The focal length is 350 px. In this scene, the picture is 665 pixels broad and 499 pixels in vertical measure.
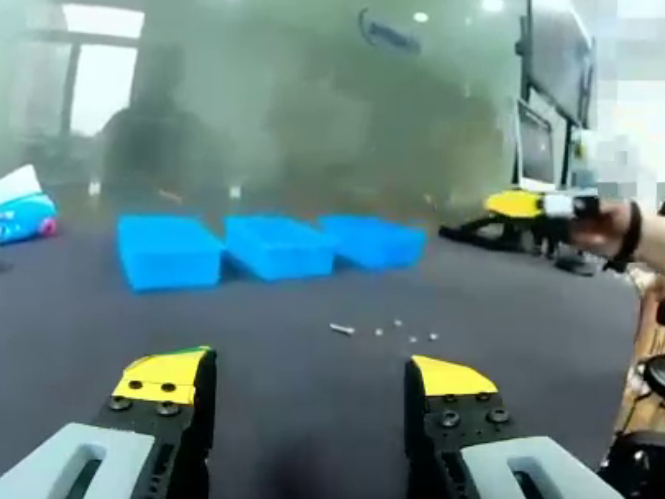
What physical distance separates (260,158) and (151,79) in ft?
0.918

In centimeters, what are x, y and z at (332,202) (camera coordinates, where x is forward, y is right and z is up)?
(83.2, 0.0, 11.2)

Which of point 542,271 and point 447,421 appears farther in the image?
point 542,271

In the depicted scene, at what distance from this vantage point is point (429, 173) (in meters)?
1.007

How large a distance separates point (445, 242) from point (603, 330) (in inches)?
21.44

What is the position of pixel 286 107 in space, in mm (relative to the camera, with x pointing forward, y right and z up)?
(704, -98, 306)

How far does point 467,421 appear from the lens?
2.91 inches

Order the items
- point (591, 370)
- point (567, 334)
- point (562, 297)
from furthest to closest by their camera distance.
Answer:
point (562, 297)
point (567, 334)
point (591, 370)

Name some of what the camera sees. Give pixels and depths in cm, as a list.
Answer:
- dark charcoal table (27, 314): 25.9 cm

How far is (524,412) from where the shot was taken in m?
0.220

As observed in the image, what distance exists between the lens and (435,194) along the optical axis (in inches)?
41.20

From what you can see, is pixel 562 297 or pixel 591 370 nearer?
pixel 591 370

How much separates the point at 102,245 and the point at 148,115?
25.2 centimetres

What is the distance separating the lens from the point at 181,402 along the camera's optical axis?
7.3 cm

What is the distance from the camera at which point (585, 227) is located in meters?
0.341

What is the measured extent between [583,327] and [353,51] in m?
0.768

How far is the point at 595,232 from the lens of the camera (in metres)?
0.333

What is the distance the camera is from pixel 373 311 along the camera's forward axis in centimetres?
41.4
